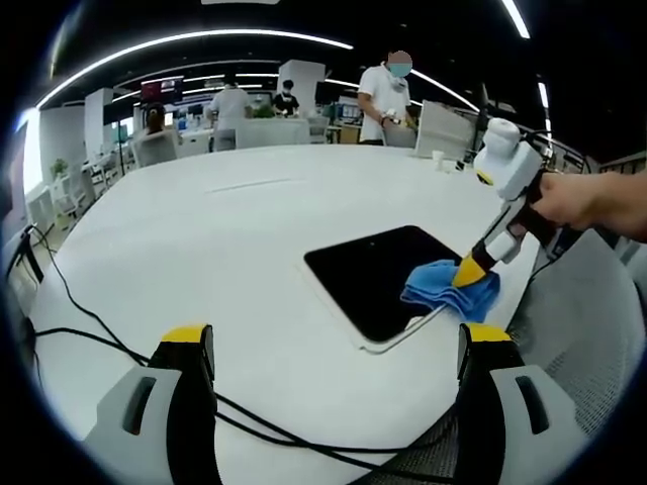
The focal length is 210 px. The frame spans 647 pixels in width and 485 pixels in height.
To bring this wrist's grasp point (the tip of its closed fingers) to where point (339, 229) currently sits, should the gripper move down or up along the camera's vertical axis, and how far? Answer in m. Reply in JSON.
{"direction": "up", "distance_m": 0.067}

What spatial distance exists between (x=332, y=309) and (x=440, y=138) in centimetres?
140.1

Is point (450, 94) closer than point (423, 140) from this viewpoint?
No

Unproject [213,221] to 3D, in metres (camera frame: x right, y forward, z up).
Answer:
(-0.227, 0.366, 0.034)

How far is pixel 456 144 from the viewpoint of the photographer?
4.269 feet

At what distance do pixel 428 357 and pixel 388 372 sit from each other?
47 mm

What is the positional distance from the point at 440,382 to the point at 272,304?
0.640ft

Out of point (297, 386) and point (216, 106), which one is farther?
point (216, 106)

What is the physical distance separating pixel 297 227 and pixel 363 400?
28.7cm

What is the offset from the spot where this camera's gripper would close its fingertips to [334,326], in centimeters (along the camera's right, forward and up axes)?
(0.4, 8.3, -3.9)

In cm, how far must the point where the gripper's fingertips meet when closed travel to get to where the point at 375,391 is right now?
9.4

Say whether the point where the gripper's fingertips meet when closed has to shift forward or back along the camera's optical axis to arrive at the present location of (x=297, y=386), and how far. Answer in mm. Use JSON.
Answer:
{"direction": "forward", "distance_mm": 26}

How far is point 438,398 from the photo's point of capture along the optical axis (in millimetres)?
138

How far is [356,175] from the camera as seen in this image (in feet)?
2.257

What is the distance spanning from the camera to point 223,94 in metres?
1.685

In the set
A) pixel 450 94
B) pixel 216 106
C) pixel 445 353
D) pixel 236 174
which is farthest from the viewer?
pixel 450 94

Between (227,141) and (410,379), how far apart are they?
96.57 inches

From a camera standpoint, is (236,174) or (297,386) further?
(236,174)

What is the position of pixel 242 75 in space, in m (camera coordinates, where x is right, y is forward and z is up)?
(-2.463, 4.178, 4.490)

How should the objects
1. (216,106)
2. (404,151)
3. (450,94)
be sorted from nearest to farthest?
1. (404,151)
2. (216,106)
3. (450,94)

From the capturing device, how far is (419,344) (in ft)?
0.627

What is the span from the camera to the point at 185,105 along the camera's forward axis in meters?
3.785

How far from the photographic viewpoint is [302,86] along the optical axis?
14.801 ft

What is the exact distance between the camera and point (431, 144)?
3.811 feet

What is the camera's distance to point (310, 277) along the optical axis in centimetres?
26.4

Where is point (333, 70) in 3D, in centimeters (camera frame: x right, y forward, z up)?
(2.1, 454.4, 466.1)

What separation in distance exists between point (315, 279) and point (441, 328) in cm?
16.3
